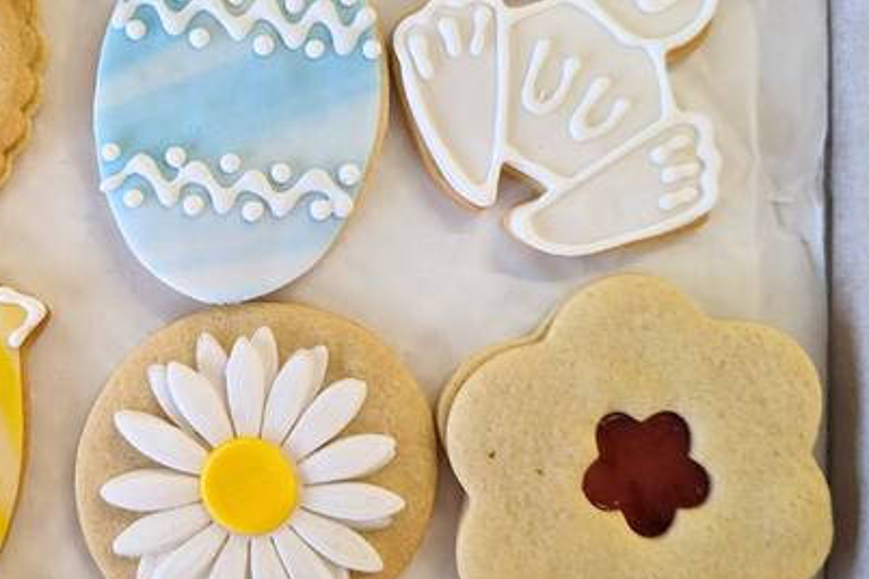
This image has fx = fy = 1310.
### Please determine how far apart the decorated easter egg cookie at (238, 87) and the flower-shaped biscuit at (638, 476) are. (in metres)
Roughly 0.113 meters.

### Using depth, how far is the white iced rabbit at (589, 59) from the point at (104, 387)? (in metres)
Roughly 0.120 meters.

### What distance separates the point at (455, 316) from the point at (292, 184)? (in metres)
Roughly 0.045 meters.

### What's the depth to the point at (455, 316)? (in metres)
Roughly 0.276 meters.

### At what distance from the camera does the decorated easter egg cookie at (238, 87) appear? (in metres)
Roughly 0.266 meters.

### Estimate depth: the white iced rabbit. (in metres)
Roughly 0.268 meters.

